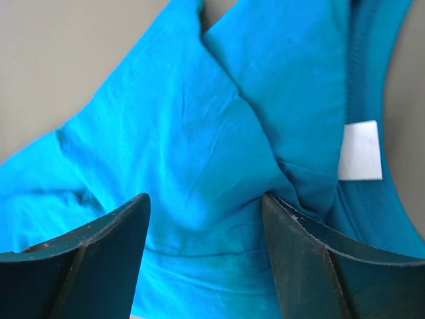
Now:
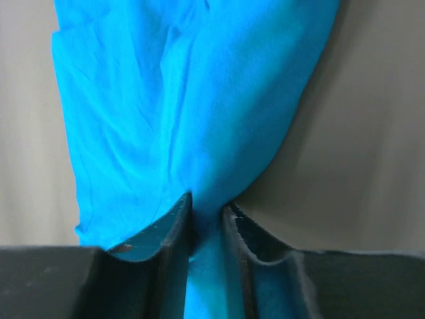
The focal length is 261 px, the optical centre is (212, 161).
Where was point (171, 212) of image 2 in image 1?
on the gripper
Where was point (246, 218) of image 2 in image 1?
on the gripper
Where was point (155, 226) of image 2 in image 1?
on the gripper
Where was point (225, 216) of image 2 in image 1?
on the gripper
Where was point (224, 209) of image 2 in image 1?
on the gripper
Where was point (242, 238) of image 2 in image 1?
on the gripper
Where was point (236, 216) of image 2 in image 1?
on the gripper
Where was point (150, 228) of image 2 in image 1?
on the gripper
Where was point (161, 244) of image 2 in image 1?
on the gripper
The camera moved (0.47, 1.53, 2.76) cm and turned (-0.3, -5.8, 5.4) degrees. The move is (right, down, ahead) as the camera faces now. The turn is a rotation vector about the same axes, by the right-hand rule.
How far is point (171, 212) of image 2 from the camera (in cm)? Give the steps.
Same point in image 1: it moves with the camera, so can't triangulate
Depth by eye ≈ 10.9 cm
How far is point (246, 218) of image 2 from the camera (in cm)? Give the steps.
Same point in image 1: it moves with the camera, so can't triangulate
Depth by eye ≈ 10.4 cm
